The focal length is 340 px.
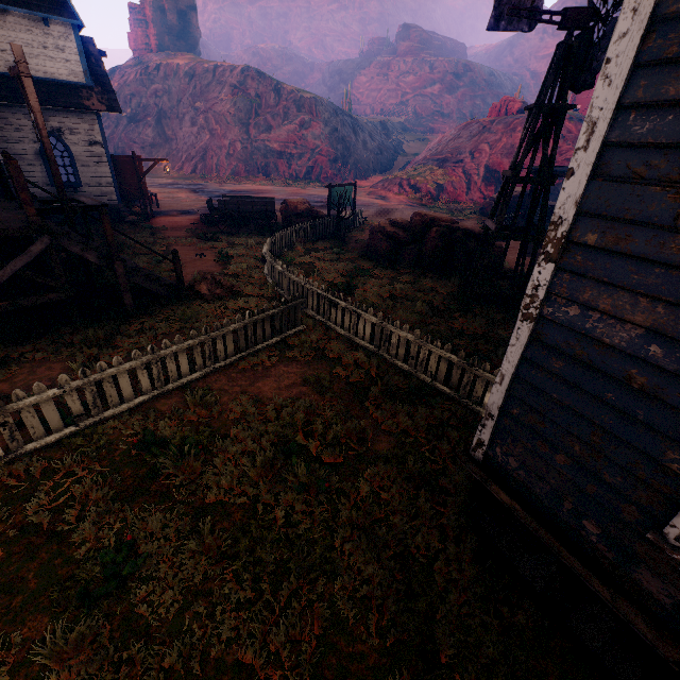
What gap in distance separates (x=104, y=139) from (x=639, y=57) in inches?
807

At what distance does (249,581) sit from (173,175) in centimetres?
4692

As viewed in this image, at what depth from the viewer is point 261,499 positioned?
4.49 meters

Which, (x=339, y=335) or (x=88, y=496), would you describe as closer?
(x=88, y=496)

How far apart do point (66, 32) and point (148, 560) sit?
2035cm

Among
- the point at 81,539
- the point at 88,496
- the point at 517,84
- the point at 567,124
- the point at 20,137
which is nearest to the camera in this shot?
the point at 81,539

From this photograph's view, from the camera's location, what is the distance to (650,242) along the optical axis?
2.23m

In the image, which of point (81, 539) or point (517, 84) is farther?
point (517, 84)

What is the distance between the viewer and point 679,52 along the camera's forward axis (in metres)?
1.95

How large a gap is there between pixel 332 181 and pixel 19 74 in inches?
1498

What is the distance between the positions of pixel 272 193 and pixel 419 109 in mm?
48045

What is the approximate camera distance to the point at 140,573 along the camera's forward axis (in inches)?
144

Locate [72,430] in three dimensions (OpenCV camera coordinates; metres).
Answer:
(-4.09, 1.39, 5.20)

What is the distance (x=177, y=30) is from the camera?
191ft

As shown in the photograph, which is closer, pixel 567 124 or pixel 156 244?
pixel 156 244

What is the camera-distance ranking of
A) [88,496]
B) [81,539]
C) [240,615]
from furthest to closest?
[88,496] > [81,539] > [240,615]

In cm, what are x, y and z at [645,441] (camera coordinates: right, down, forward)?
(222, 74, 247)

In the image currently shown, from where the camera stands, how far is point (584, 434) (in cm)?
283

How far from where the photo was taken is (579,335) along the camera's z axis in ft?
8.95

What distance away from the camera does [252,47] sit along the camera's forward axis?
7606 centimetres

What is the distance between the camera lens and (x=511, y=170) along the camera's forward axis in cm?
937

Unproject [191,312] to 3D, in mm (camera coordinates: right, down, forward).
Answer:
(-3893, -712, 8930)

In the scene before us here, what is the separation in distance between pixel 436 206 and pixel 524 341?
29.1 meters
